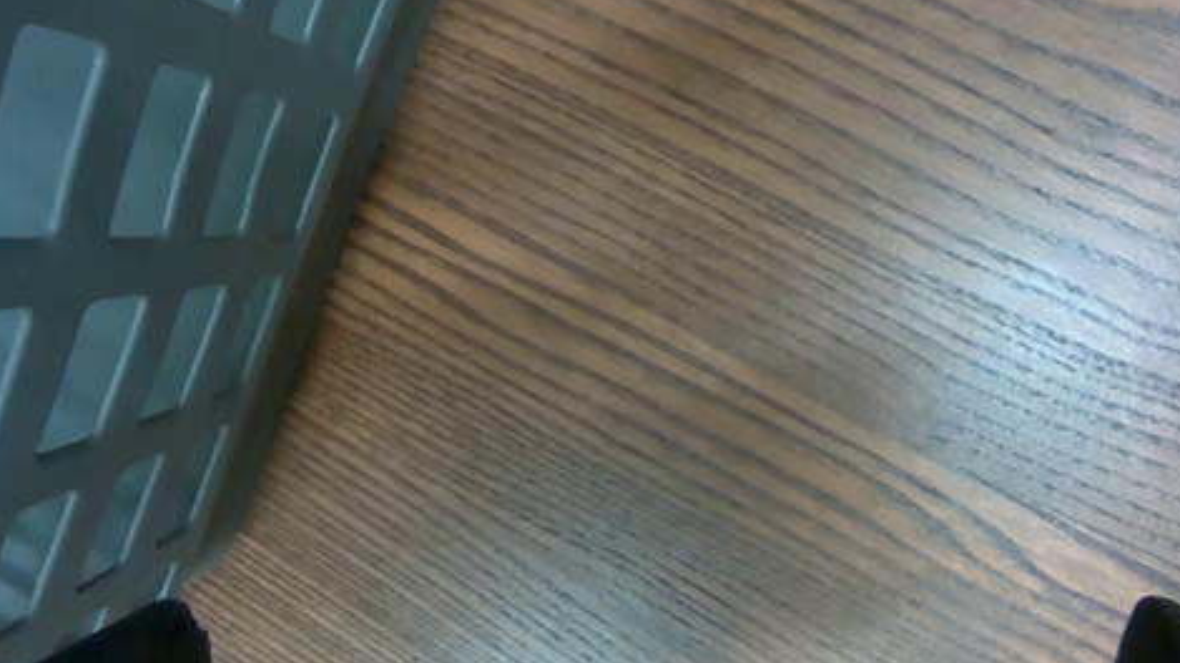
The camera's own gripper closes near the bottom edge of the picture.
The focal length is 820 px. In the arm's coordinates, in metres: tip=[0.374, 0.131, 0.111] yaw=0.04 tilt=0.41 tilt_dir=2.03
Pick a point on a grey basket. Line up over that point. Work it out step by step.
Grey basket: at (119, 69)
Going straight down, the gripper lands at: (716, 454)
Error right in the picture ≈ -0.083 m
Error up in the picture ≈ 0.075 m
Picture right, in the arm's axes = (cos(yaw), sin(yaw)) = (cos(0.04), sin(0.04)) = (0.999, 0.040)
Picture up, in the arm's axes = (-sin(yaw), cos(yaw)) = (-0.040, 0.999)
Move = error right · picture right + error up · picture up = -0.083 · (0.999, 0.040) + 0.075 · (-0.040, 0.999) = (-0.086, 0.072) m
Goal = tip + move = (0.374, 0.131) + (-0.086, 0.072) = (0.288, 0.203) m
Length of the move = √((-0.086)² + 0.072²) = 0.112 m
Lined up to begin with (within 0.02 m)? 0.112 ≥ 0.02, so no
